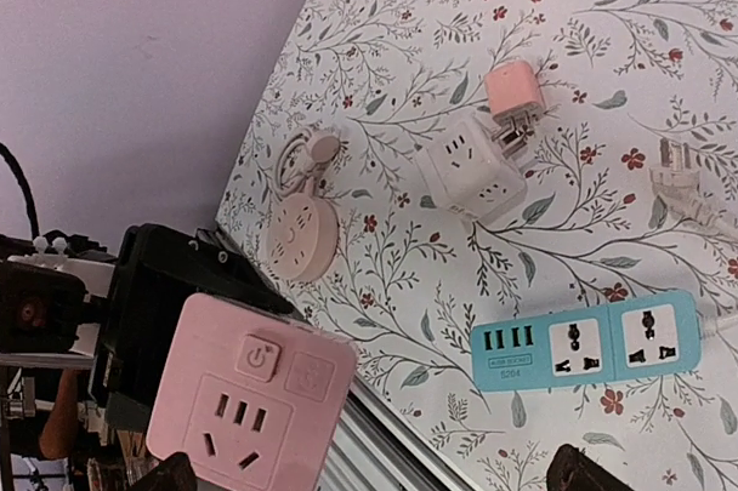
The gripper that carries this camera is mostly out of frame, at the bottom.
Q1. Which do the jaws come closer to, the plug @ x=673, y=171 or the small pink adapter @ x=515, y=95?
A1. plug

Q2. In the picture from the camera on the wrist, what's the up/down difference between the white cube socket @ x=469, y=165 and the gripper's direction line? In inches, please. Digits only. Use signs: + is down.
A2. -1.4

Q3. Relative to the hand, does the white cube socket @ x=469, y=165 fall on the left or right?
A3. right

Q4. Along the tool's pointing axis, how far past the tip is the white cube socket @ x=469, y=165? In inches, please. Digits only.
A4. 8.5

